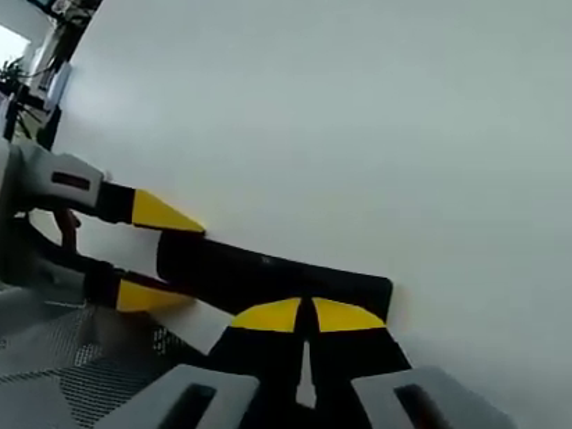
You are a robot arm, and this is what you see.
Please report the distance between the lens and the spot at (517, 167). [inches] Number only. 4.0
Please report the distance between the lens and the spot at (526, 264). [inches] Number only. 3.8
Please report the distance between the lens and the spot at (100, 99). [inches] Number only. 12.8
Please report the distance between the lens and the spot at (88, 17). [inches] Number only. 61.3
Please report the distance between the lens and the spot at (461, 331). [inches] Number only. 4.2
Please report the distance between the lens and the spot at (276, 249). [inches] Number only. 6.2
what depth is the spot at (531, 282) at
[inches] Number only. 3.7
